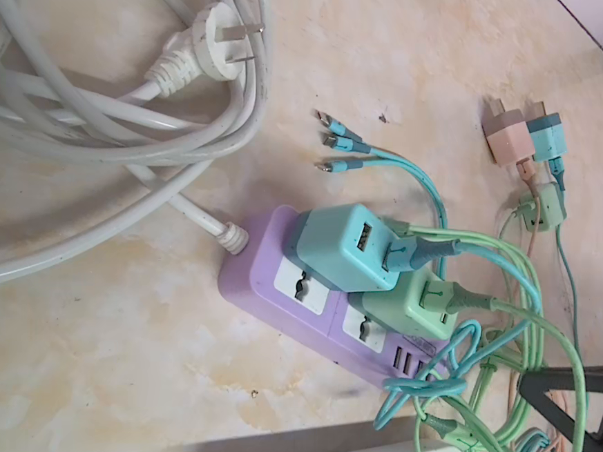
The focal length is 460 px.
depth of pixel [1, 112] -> Close to 7.3 in.
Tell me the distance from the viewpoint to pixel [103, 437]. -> Roughly 8.1 in.
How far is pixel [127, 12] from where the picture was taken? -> Close to 9.4 in.
